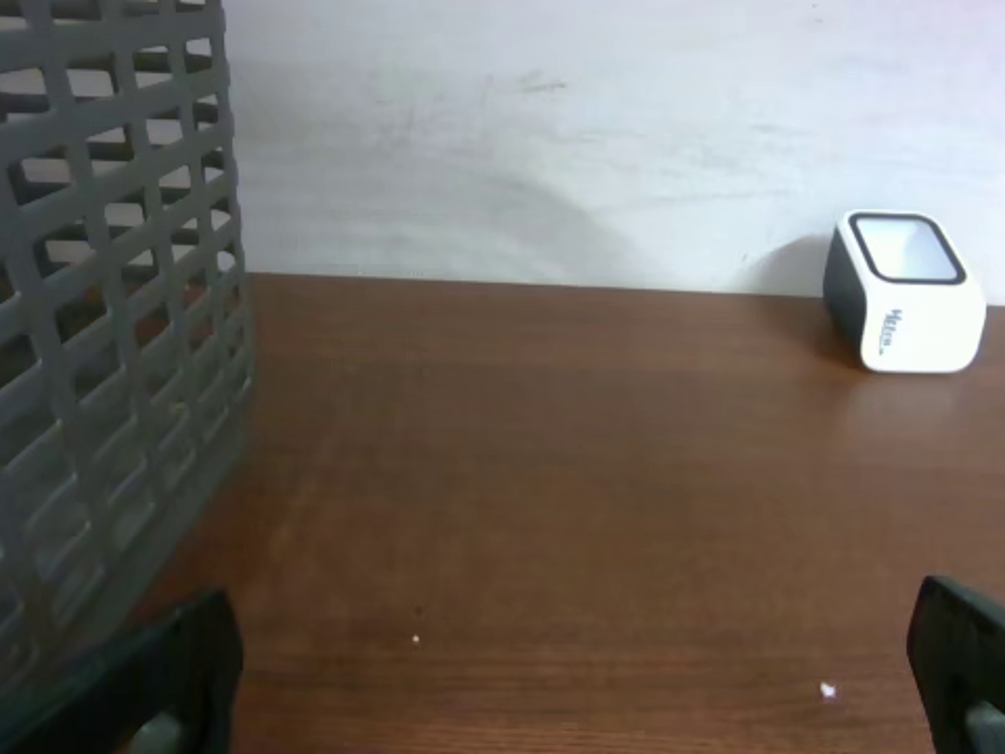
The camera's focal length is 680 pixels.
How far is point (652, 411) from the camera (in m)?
0.450
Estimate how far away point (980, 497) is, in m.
0.388
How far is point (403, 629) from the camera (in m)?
0.294
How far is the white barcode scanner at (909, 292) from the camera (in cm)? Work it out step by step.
Physical size ~ 11.6 cm
Endpoints: (823, 292), (980, 292)
Size in the image = 980 - 823 = 157 px
Depth = focal length * physical size / size in the image = 680 * 11.6 / 157 = 50.2 cm
